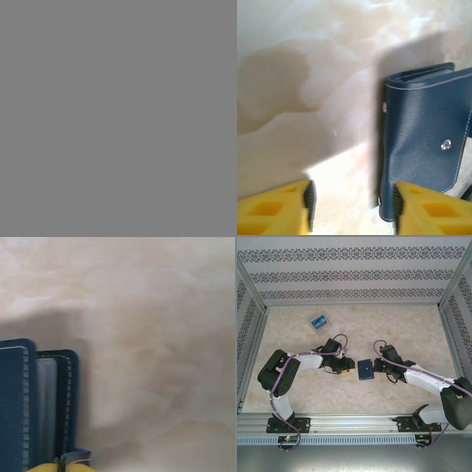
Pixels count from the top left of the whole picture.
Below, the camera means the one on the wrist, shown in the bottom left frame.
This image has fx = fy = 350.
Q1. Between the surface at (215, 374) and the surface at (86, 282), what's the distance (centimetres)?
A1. 7 cm

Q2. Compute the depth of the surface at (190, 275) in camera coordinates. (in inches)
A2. 6 in

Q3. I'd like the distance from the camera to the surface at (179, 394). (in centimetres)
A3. 15 cm

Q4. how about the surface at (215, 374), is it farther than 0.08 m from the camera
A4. yes

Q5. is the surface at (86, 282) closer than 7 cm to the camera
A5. no

